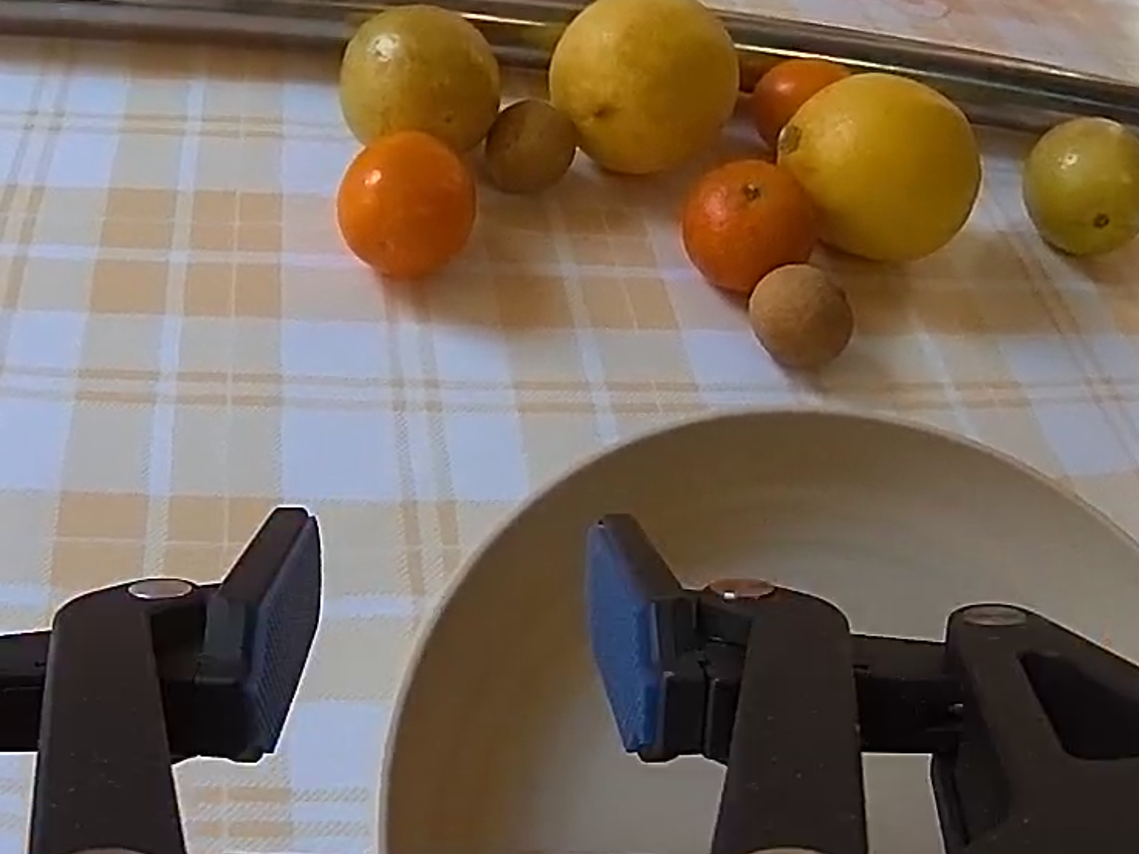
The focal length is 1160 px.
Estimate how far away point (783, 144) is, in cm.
32.2
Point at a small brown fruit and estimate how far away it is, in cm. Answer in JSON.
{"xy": [802, 313], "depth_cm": 28.9}
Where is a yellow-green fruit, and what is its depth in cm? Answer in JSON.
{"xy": [1091, 186], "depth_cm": 33.7}
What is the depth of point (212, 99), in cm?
35.3
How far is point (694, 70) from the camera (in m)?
0.325
